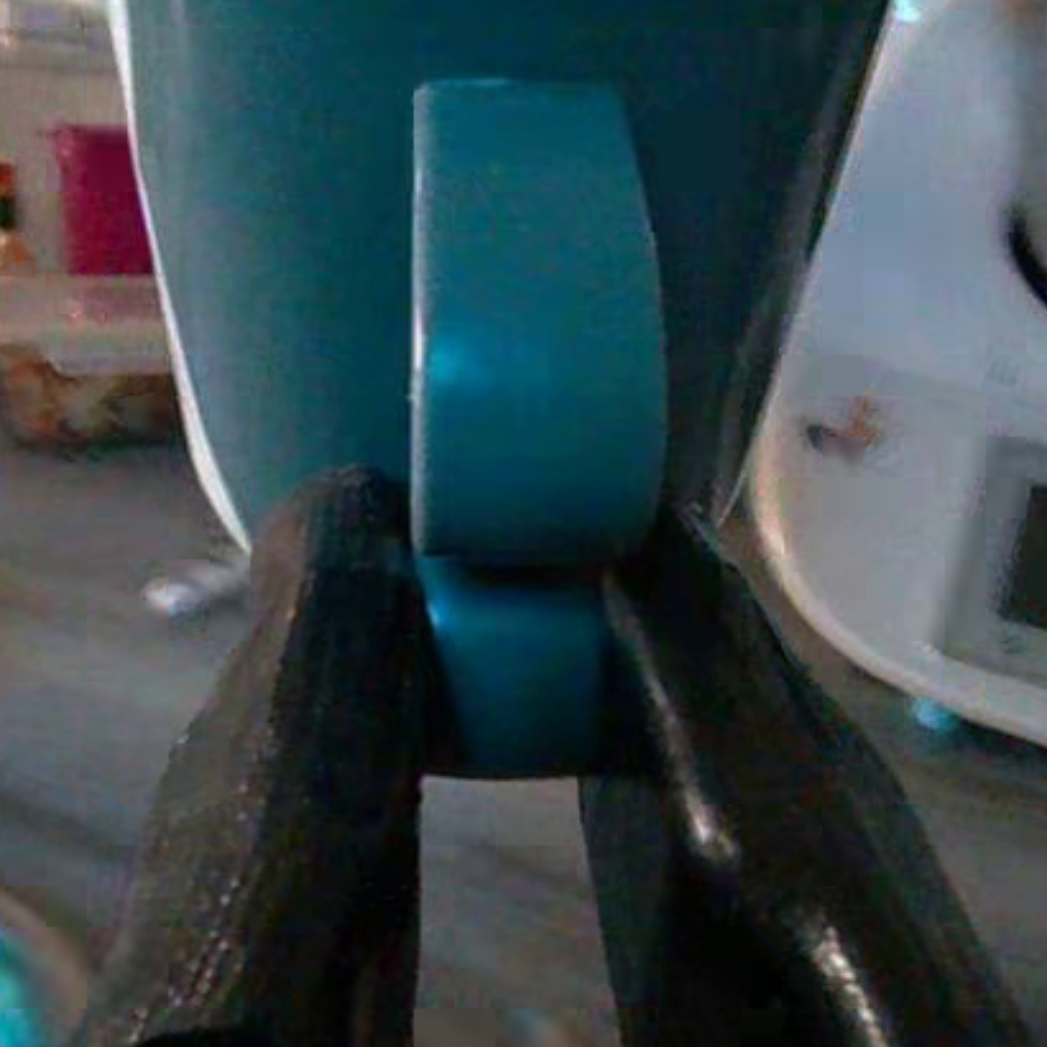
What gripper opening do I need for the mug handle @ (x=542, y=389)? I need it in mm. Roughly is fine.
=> 16 millimetres.
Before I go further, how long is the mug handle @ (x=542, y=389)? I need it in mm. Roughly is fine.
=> 51 millimetres.
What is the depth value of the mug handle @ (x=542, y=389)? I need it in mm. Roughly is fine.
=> 65 millimetres.
